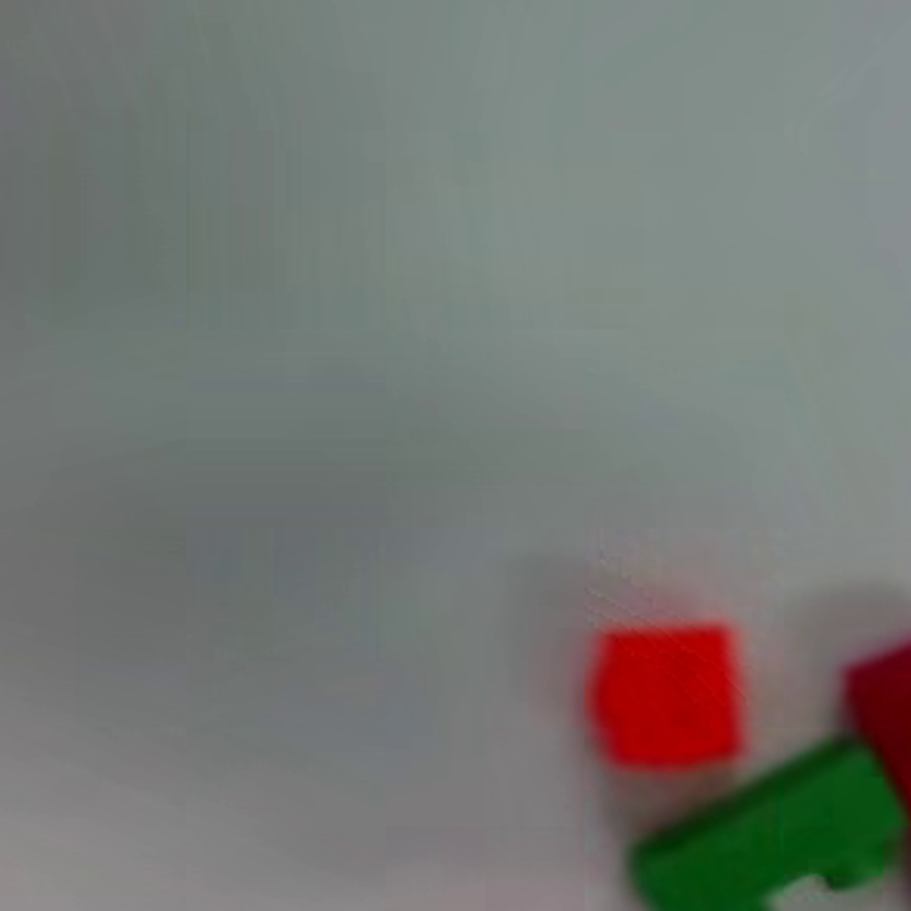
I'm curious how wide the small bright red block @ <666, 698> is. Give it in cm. About 1.8 cm across.
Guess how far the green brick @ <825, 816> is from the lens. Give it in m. The depth is 0.216 m.
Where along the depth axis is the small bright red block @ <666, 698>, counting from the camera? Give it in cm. 22.0 cm, roughly.
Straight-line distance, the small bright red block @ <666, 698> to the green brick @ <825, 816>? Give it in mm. It's about 22 mm.
